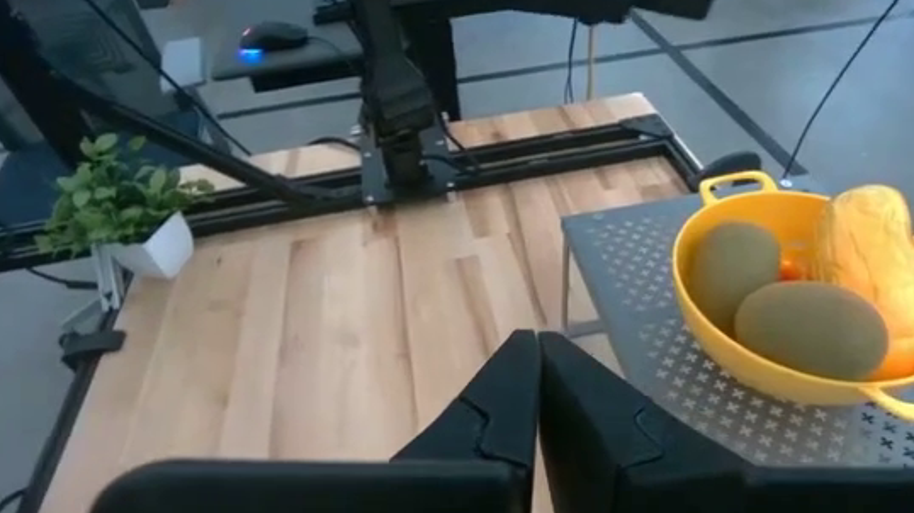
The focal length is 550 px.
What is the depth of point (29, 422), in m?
0.634
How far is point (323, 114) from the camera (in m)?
2.746
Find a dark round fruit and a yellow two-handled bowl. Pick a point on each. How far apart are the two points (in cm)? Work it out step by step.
Dark round fruit: pixel (807, 323), depth ≈ 26.9 cm
Yellow two-handled bowl: pixel (785, 211), depth ≈ 36.6 cm
Difference in the image plane ≈ 7.5 cm
Depth difference = 36.6 − 26.9 = 9.7 cm
Straight-line distance = √(difference in the image plane² + depth difference²) = √(7.5² + 9.7²) = 12.3 cm
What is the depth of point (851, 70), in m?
2.671
